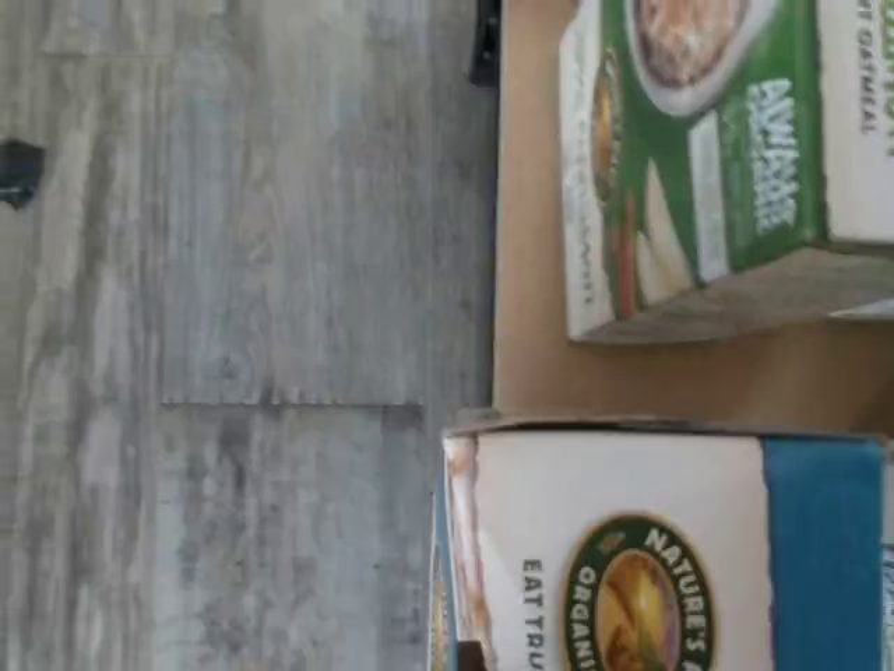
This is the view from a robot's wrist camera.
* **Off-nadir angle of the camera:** 6°
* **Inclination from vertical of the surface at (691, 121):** 3°
